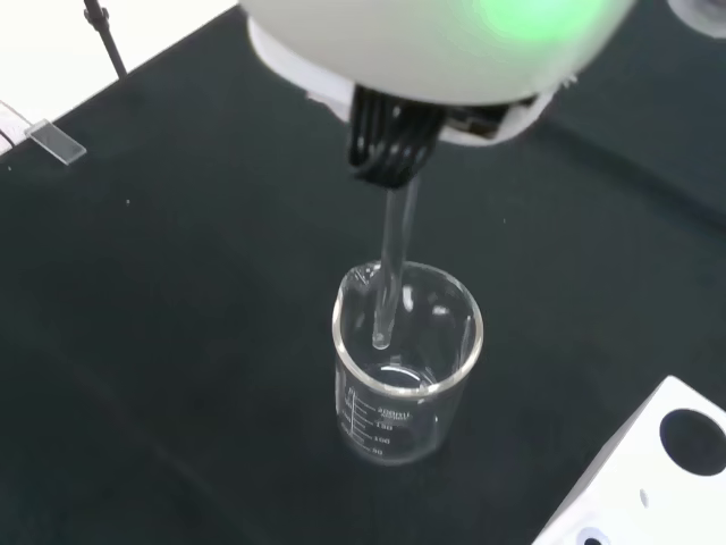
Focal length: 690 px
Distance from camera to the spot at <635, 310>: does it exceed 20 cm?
Yes
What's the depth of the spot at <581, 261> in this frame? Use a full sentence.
The distance from the camera to the spot at <581, 261> comes out to 45.8 cm.
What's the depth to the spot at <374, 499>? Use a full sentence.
Measured from the camera, the spot at <374, 499> is 36.7 cm away.
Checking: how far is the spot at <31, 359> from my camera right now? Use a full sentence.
The spot at <31, 359> sits 40.3 cm from the camera.
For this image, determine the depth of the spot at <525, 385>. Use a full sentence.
The spot at <525, 385> appears at a camera distance of 40.7 cm.
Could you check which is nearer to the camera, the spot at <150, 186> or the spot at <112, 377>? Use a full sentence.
Weighing the spot at <150, 186> against the spot at <112, 377> for camera distance, the nearer is the spot at <112, 377>.
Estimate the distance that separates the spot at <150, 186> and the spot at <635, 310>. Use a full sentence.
The segment joining the spot at <150, 186> and the spot at <635, 310> has a length of 33.1 cm.
